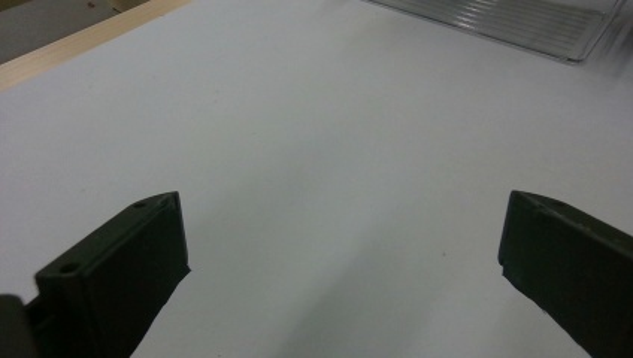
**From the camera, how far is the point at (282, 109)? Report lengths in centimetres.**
It's 24.4 centimetres away.

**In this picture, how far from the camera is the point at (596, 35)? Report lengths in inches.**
Somewhere near 11.1 inches.

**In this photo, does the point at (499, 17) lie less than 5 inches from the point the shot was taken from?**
no

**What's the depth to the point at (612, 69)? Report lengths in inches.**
The camera is 10.2 inches from the point at (612, 69).

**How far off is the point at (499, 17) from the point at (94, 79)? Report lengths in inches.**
My estimate is 14.8 inches.

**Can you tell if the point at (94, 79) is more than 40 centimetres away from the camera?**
no

